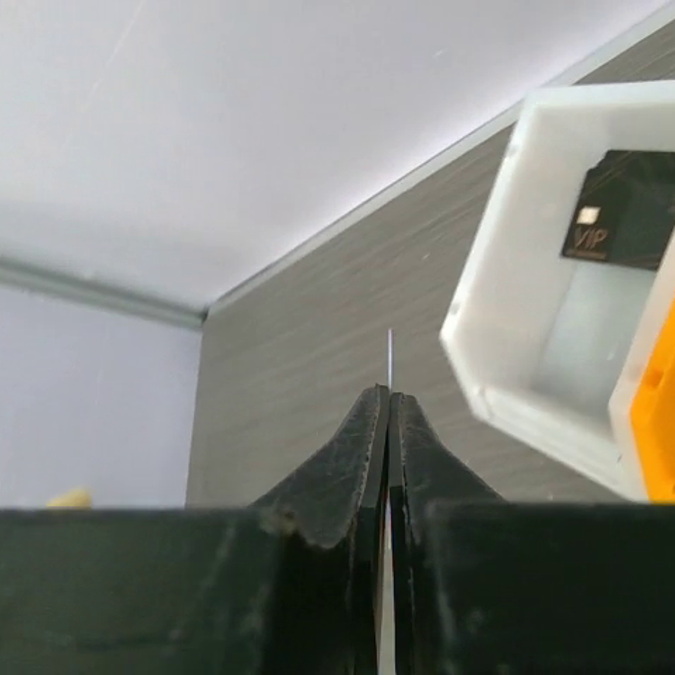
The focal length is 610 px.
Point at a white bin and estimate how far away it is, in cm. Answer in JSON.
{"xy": [554, 317], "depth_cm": 35.7}
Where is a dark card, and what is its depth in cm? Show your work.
Location: (637, 183)
Endpoints: (612, 261), (648, 152)
Span in pixels = sqrt((648 - 612)^2 + (261 - 152)^2) = 115 px
Real span: about 5.9 cm
Distance from the camera = focal length * real span / span in pixels = 610 * 5.9 / 115 = 31.3 cm
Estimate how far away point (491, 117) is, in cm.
46.3
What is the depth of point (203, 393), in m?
0.751
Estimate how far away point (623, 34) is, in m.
0.387
